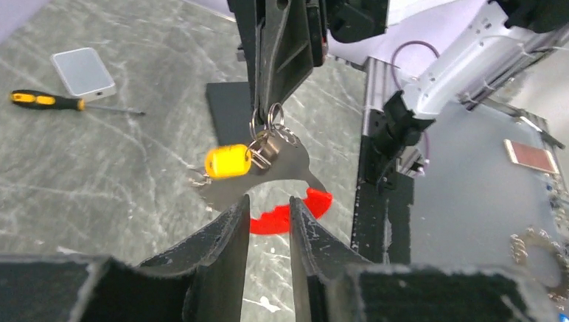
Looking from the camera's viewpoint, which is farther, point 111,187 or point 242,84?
point 242,84

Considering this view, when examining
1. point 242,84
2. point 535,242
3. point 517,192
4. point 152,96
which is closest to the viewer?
point 152,96

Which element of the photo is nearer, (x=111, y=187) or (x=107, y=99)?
(x=111, y=187)

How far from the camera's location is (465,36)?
0.464 metres

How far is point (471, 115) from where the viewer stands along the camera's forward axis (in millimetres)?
857

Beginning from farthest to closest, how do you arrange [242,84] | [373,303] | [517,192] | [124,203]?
[517,192], [242,84], [124,203], [373,303]

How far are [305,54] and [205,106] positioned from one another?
41.1cm

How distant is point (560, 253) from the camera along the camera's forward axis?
691 mm

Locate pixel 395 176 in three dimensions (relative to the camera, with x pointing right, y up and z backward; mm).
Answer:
(232, -33, -666)

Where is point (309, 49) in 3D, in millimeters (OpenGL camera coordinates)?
(20, 88, -252)

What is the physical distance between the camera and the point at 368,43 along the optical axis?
82.6cm

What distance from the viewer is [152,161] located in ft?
1.763

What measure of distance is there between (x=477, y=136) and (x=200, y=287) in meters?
0.922

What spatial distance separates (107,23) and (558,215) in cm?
111.2

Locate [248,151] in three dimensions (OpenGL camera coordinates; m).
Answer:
(-0.024, 0.006, -0.216)

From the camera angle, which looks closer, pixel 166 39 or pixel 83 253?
pixel 83 253

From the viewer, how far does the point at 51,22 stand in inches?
24.45

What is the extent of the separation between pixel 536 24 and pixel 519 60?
44.1 cm

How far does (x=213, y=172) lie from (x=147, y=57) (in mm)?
536

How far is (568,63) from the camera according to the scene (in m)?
0.935

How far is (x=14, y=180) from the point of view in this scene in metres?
0.461

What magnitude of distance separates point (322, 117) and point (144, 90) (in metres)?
0.365

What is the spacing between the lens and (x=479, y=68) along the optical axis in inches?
18.33
